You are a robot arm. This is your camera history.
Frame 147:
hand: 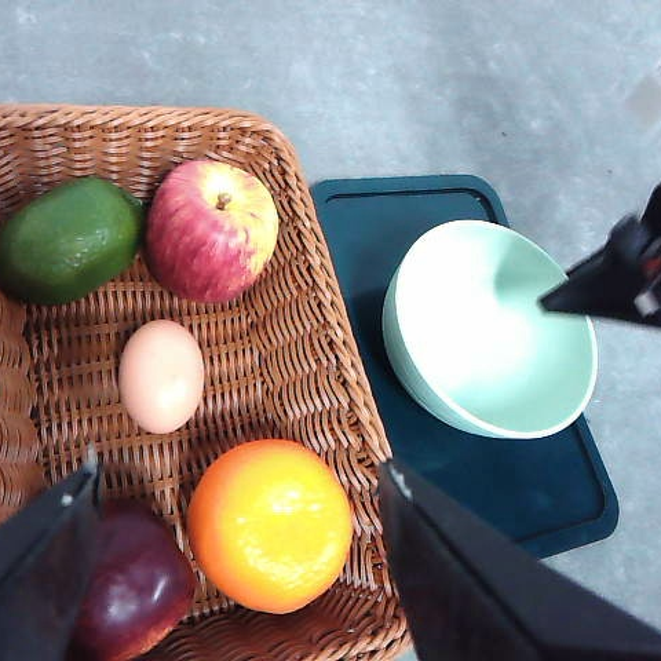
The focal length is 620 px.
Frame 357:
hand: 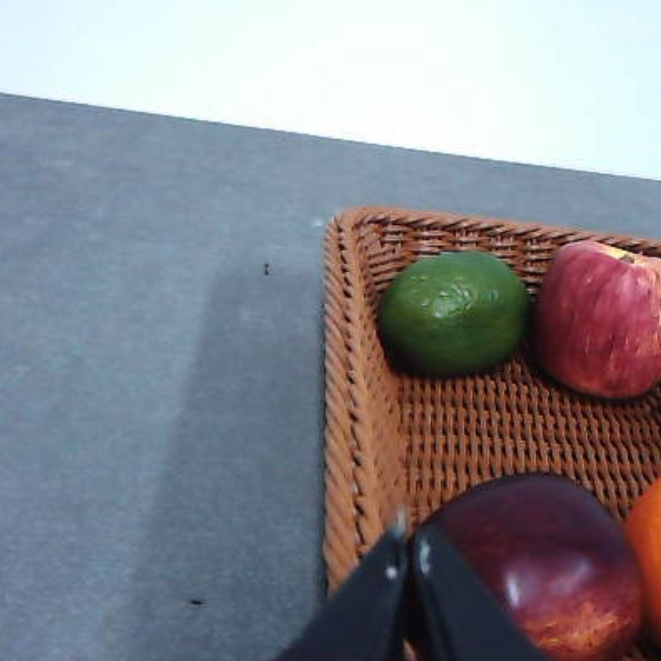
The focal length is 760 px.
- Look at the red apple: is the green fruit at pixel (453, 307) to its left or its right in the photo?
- left
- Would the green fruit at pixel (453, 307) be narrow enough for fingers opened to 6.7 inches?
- yes
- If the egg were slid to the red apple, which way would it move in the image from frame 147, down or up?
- up
